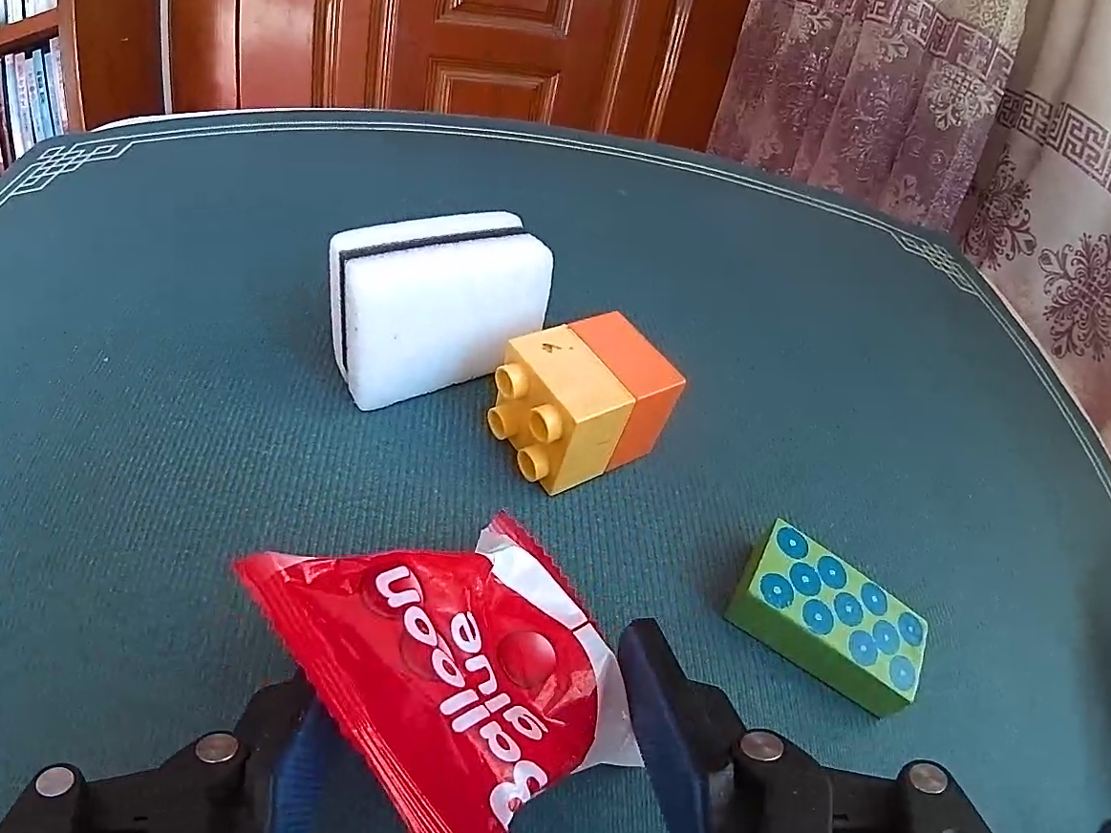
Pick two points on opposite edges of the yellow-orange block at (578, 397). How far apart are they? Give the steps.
Actual size ~ 5.2 cm
Edge pixels: (494, 435), (666, 358)
Size in pixels = sqrt((666 - 494)**2 + (435 - 358)**2) = 188 px
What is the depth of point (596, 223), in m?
0.264
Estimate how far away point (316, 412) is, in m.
0.168
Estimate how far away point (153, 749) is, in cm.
10.4
